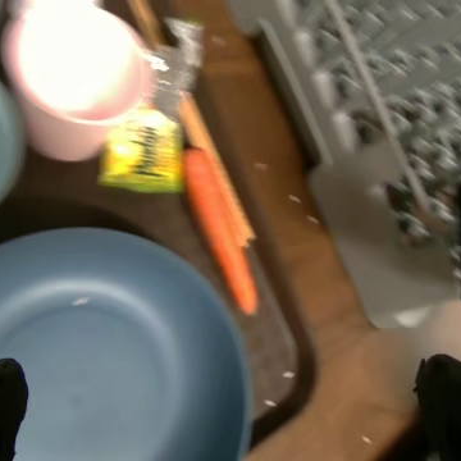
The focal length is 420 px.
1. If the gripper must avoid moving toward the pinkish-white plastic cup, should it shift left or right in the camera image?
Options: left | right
right
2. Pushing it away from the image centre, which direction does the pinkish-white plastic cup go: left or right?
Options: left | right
left
